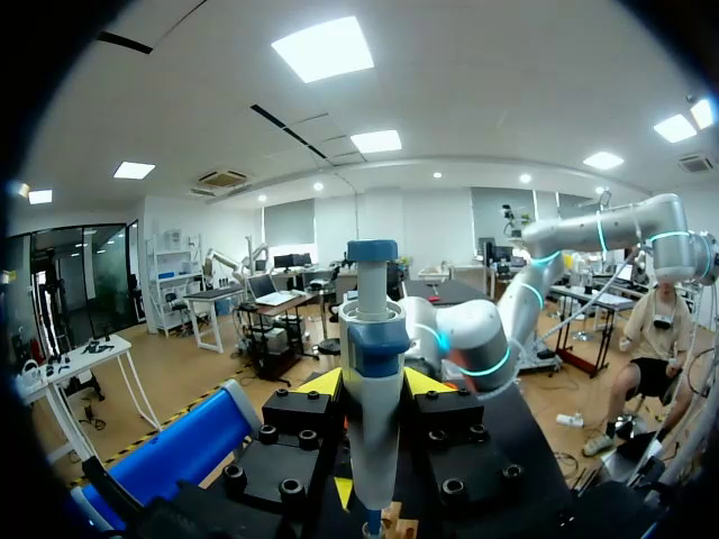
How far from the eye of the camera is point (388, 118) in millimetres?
2188

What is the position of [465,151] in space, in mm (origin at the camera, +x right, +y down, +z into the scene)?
(1439, -1973, 3030)

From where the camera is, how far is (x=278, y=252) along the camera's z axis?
5.890 metres

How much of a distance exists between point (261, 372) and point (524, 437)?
7.751 ft

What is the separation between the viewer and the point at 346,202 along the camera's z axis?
5383 mm

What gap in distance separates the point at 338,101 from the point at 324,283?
1936 millimetres

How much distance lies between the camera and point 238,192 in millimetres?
4041

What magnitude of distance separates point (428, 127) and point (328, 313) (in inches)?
126.02

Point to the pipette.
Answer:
(372, 383)

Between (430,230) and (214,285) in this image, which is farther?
(430,230)

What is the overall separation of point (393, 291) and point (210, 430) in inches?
120.53

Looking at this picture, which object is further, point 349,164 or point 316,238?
point 316,238

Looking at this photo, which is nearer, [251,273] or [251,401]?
[251,401]

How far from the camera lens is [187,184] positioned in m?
3.021

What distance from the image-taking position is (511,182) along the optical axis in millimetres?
4091

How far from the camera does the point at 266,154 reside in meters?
2.779

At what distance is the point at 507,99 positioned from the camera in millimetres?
1502

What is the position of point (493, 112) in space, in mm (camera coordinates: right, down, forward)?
(1311, -1795, 1820)
